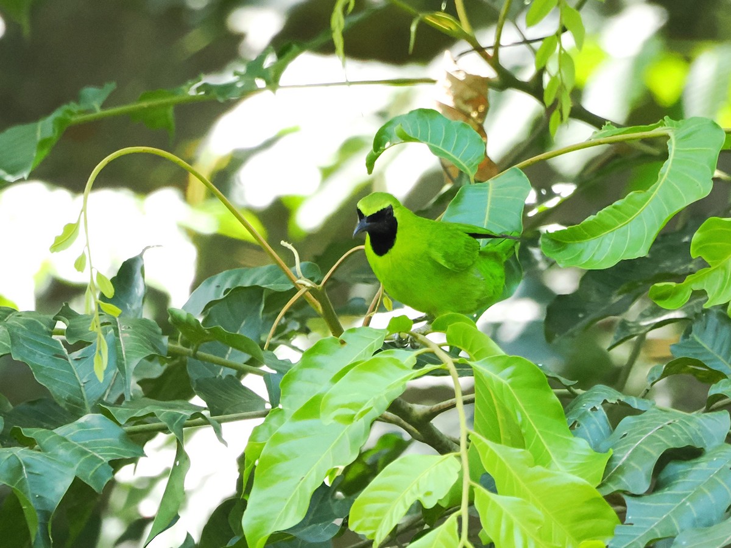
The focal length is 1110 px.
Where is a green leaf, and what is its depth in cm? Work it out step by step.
Position in the image: (244, 280)
Endpoints: (183, 306), (317, 266)
Span in the image = √((317 − 183)² + (306 − 266)²) = 140 px
Actual span ≈ 10.4 cm
Depth = focal length × actual span ÷ span in the image = 1110 × 10.4 ÷ 140 = 82.5 cm
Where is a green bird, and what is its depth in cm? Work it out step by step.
Position in the image: (432, 258)
Endpoints: (357, 224), (502, 291)
Span in the image = √((502 − 357)² + (291 − 224)²) = 160 px
Actual span ≈ 13.3 cm
Depth = focal length × actual span ÷ span in the image = 1110 × 13.3 ÷ 160 = 92.3 cm
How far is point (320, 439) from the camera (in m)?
0.509
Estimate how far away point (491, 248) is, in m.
0.895
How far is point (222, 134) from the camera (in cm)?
125.9
